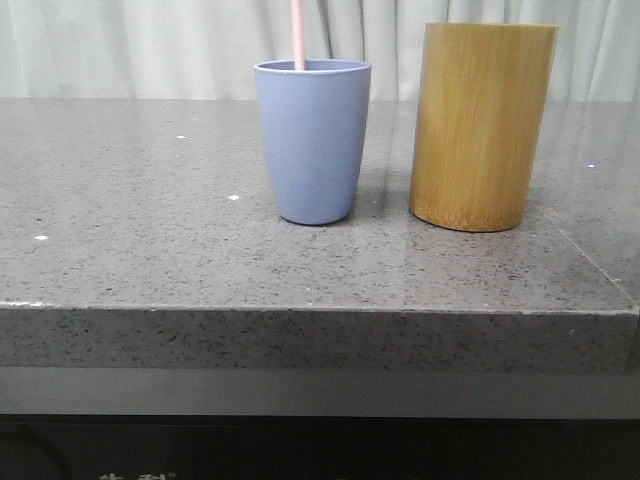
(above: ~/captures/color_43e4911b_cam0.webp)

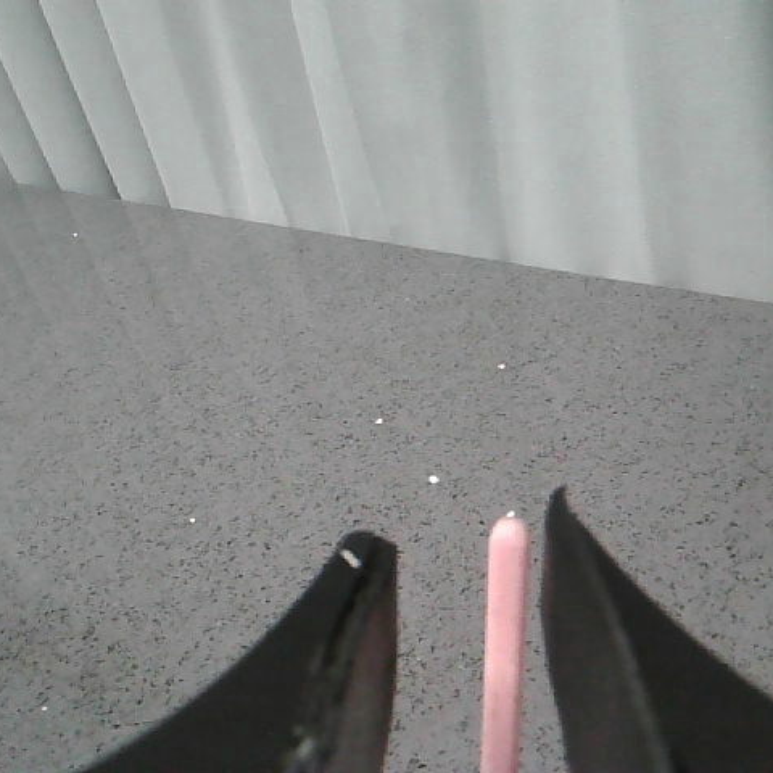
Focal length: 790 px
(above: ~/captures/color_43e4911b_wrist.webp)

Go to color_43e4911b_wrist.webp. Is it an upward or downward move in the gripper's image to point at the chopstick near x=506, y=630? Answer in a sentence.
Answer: For the jaws to point directly at the chopstick near x=506, y=630, the camera frame direction is down.
